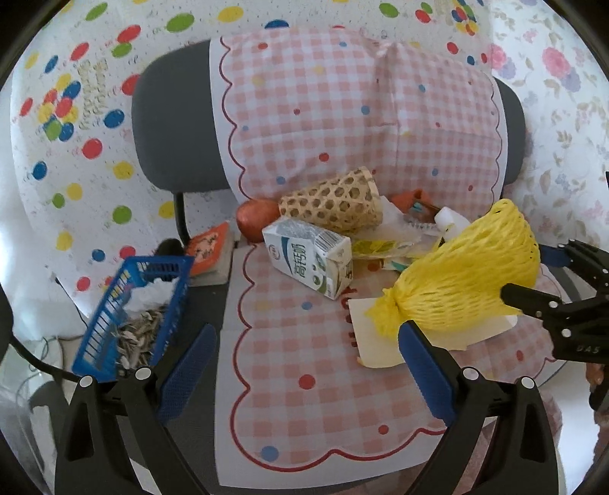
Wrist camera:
I'm trying to figure out the layout here. Is the orange booklet on the left or the right of the pink checked cloth at x=307, y=107 in the photo?
[A] left
[B] right

[A] left

In this photo, would you say the pink checked cloth at x=307, y=107 is down or up from the orange booklet?
[A] down
[B] up

[B] up

In the photo, does the orange booklet lie right or left of the crushed milk carton at x=309, y=253?
[A] right
[B] left

[B] left

Relative to the photo, should the pink checked cloth at x=307, y=107 be pushed down or up so it arrives at the crushed milk carton at x=309, y=253?
[A] up
[B] down

[B] down

